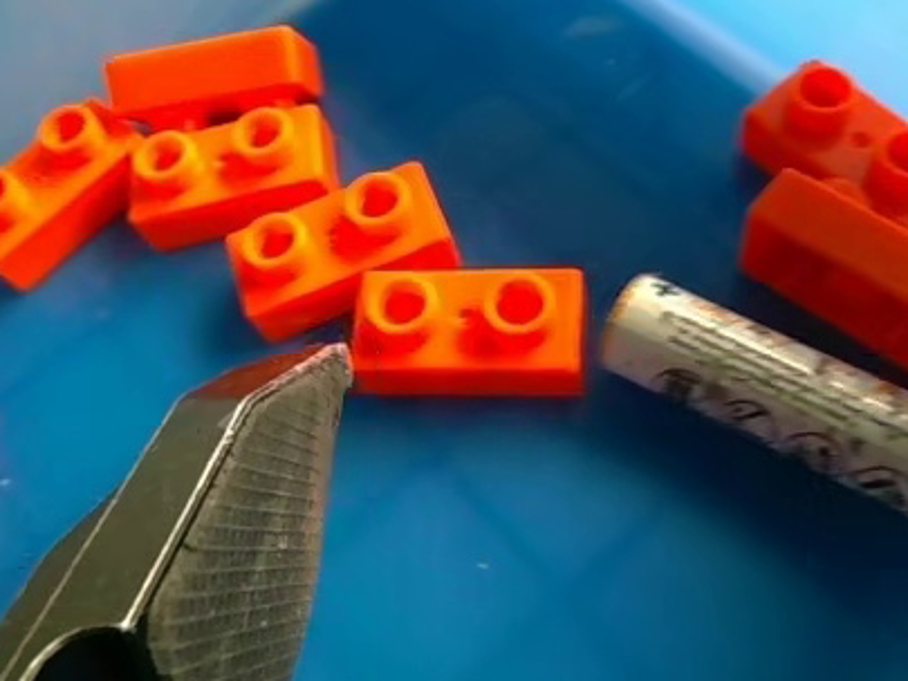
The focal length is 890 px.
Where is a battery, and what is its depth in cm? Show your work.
Position in the image: (895, 446)
Edges: (776, 449), (822, 354)
Span in pixels = √((822 - 776)² + (449 - 354)²) = 106 px
Real span ≈ 1.4 cm
Distance = focal length · real span / span in pixels = 890 · 1.4 / 106 = 11.8 cm
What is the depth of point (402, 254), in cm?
13.3
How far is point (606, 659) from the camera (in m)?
0.110
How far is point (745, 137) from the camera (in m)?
0.141
